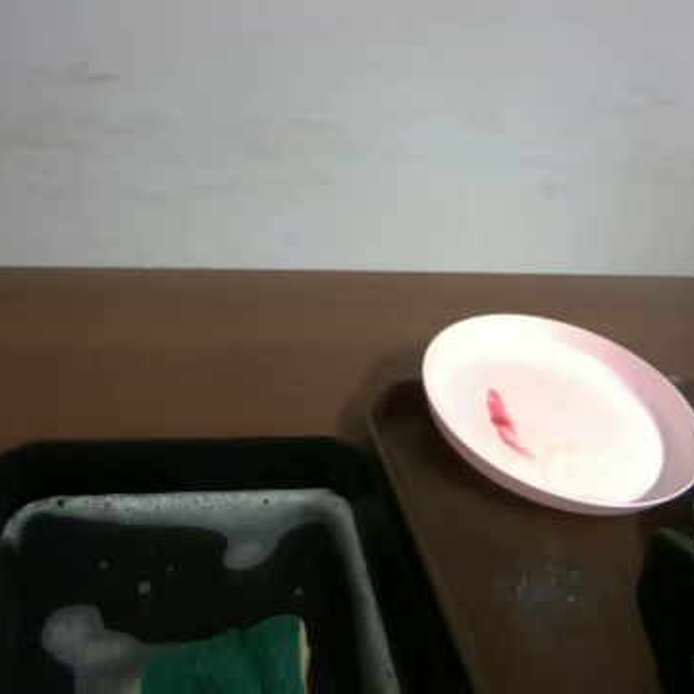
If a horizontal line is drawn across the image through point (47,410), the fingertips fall below it.
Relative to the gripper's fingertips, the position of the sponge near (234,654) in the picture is lower.
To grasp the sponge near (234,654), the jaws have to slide left.
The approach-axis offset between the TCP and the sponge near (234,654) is 9 centimeters.
